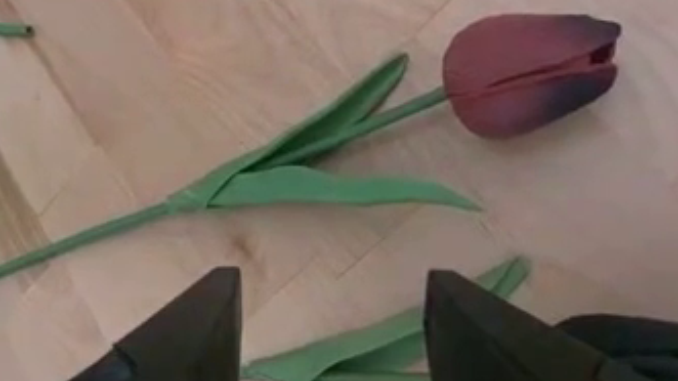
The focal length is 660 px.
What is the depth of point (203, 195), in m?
0.242
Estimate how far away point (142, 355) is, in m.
0.071
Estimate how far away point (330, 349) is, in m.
0.220
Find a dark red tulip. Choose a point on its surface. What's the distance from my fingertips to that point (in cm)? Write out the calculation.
Where the fingertips would meet: pixel (340, 290), depth ≈ 10.9 cm
Dark red tulip: pixel (531, 72), depth ≈ 17.1 cm
Forward = object depth - fingertip depth = 17.1 - 10.9 = 6.2 cm
Right of the fingertips ≈ 5.6 cm
Down from the fingertips ≈ -4.6 cm
Straight-line distance = √(forward² + right² + down²) = √(6.2² + 5.6² + (-4.6)²) = 9.5 cm
